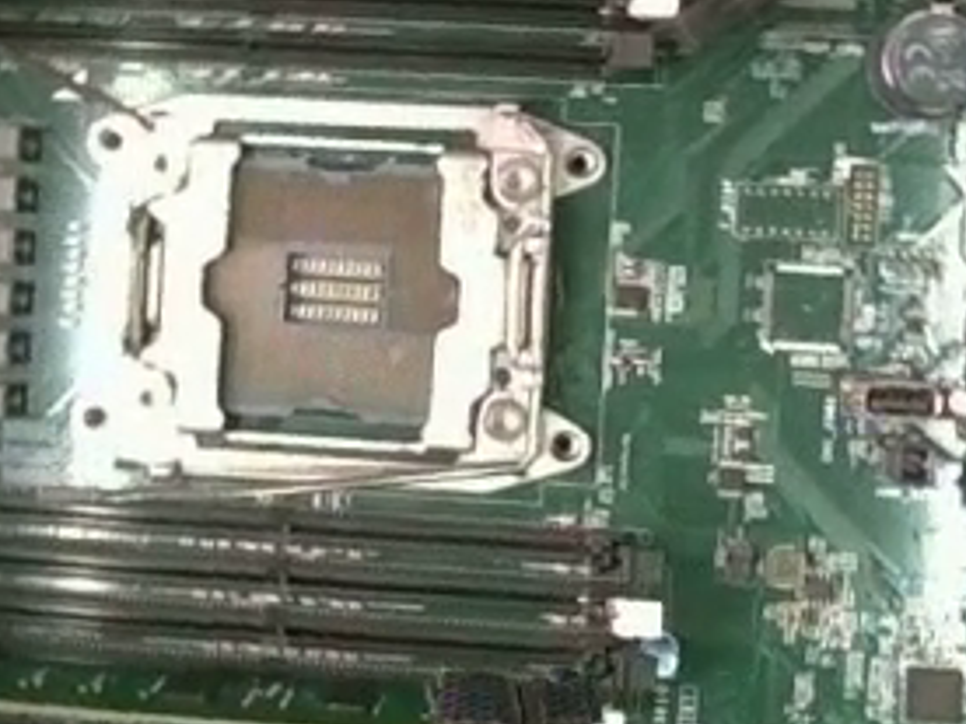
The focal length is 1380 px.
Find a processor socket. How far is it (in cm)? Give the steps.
Position in the image: (316, 267)
Opposite edges: (89, 286), (543, 299)
Span in the image = sqrt((543 - 89)^2 + (299 - 286)^2) = 454 px
Real span ≈ 9.2 cm
Depth = focal length * real span / span in the image = 1380 * 9.2 / 454 = 28.0 cm
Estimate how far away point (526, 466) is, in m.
0.27
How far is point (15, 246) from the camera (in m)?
0.28
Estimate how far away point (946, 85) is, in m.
0.26
